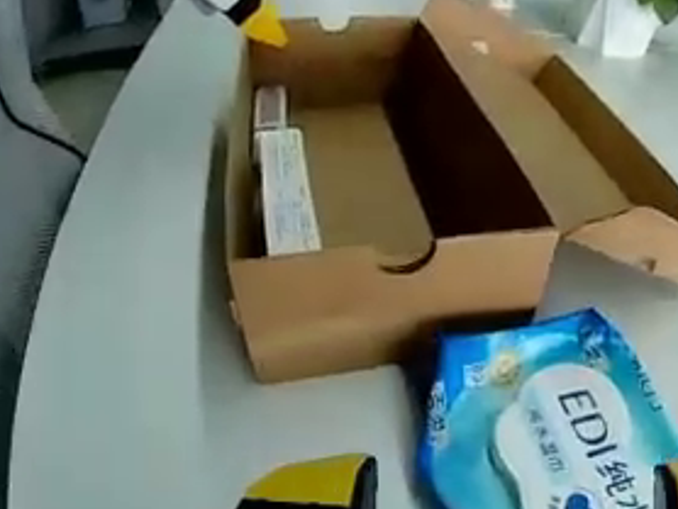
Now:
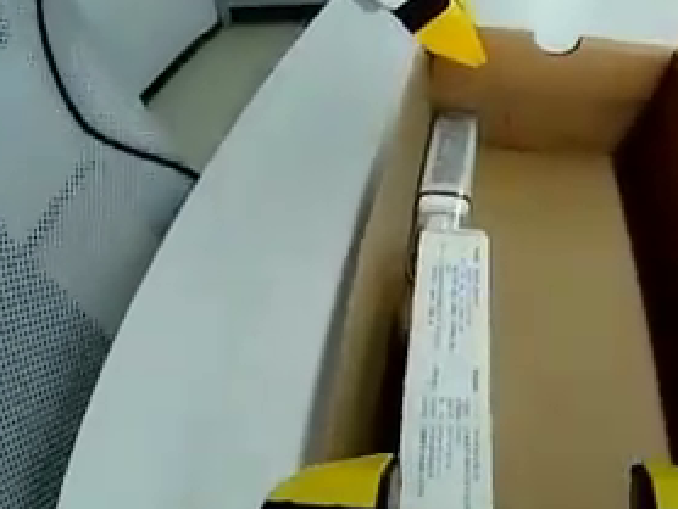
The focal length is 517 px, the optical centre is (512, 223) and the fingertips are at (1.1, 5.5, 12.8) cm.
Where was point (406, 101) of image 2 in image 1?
[239, 74]
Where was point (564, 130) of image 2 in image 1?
[344, 84]
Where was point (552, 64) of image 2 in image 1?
[333, 39]
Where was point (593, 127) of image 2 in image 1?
[365, 81]
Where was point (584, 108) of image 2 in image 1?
[357, 67]
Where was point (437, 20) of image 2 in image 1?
[254, 16]
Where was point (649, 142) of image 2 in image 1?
[407, 87]
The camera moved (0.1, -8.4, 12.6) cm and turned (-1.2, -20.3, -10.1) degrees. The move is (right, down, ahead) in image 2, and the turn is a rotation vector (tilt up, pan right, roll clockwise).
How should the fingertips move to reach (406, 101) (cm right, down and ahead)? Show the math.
Same point in image 1: (239, 74)
Lens distortion: too large to triangulate
Estimated depth ~ 23.6 cm
Right of the camera ~ -5.0 cm
Down from the camera ~ -5.8 cm
Offset = (right, down, depth) - fingertips = (-5.0, -5.8, 23.6) - (1.1, 5.5, 12.8) = (-6.1, -11.3, 10.8) cm
Would the fingertips close on that exact spot? no
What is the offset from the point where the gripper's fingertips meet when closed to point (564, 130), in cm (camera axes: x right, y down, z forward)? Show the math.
Same point in image 1: (344, 84)
Lens distortion: too large to triangulate
Estimated depth ~ 33.7 cm
Right of the camera ~ 3.5 cm
Down from the camera ~ -6.2 cm
Offset = (right, down, depth) - fingertips = (3.5, -6.2, 33.7) - (1.1, 5.5, 12.8) = (2.4, -11.7, 20.9) cm
Would the fingertips close on that exact spot? no
